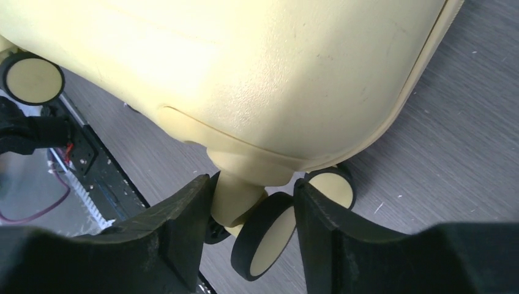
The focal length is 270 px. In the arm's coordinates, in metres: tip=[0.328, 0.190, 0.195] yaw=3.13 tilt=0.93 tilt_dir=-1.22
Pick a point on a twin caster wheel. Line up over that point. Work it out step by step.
Twin caster wheel: pixel (265, 233)
Spot straight below the gripper: (250, 182)
Gap right in the picture ≈ 0.013 m
Gap up in the picture ≈ -0.024 m
Picture right, in the arm's axes = (cos(yaw), sin(yaw)) = (cos(3.13), sin(3.13)) = (-1.000, 0.012)
Picture up, in the arm's axes = (-sin(yaw), cos(yaw)) = (-0.012, -1.000)
Move = gap right × picture right + gap up × picture up = 0.013 × (-1.000, 0.012) + (-0.024) × (-0.012, -1.000) = (-0.013, 0.024) m
Target = tip + move = (0.328, 0.190) + (-0.013, 0.024) = (0.315, 0.214) m
Length of the move = √((-0.013)² + 0.024²) = 0.027 m
Lined up before the move (within 0.02 m)? 0.027 ≥ 0.02, so no
